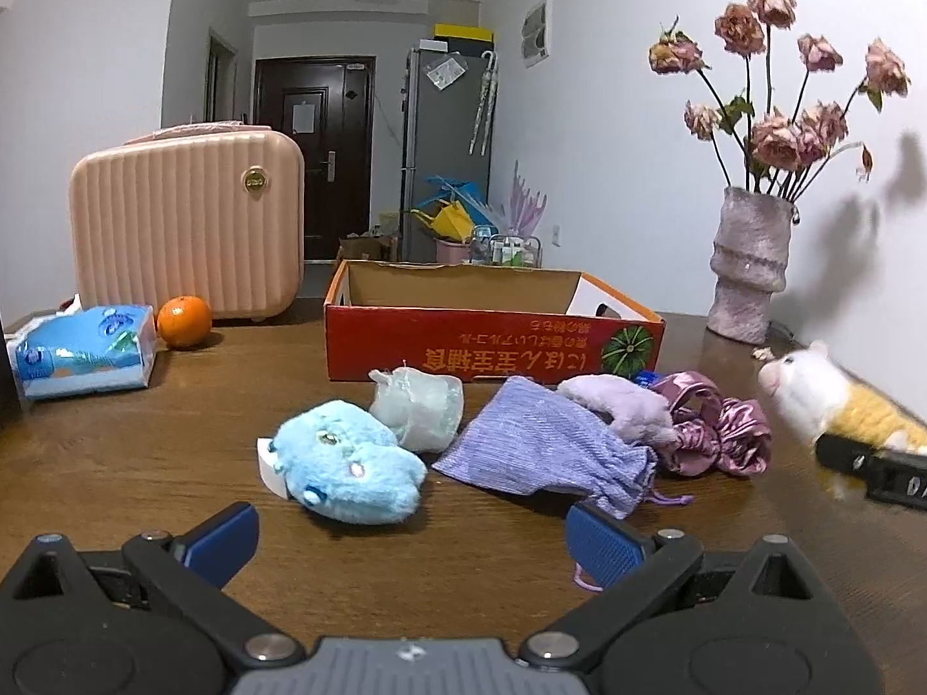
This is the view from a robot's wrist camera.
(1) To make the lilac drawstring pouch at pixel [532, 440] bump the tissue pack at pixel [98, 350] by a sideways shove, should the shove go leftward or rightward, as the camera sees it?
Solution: Leftward.
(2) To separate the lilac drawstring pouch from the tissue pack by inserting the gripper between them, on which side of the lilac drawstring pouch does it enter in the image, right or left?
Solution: Left.
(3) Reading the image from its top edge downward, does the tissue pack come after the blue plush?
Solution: No.
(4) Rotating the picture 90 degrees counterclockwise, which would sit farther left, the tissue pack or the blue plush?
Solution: The tissue pack.
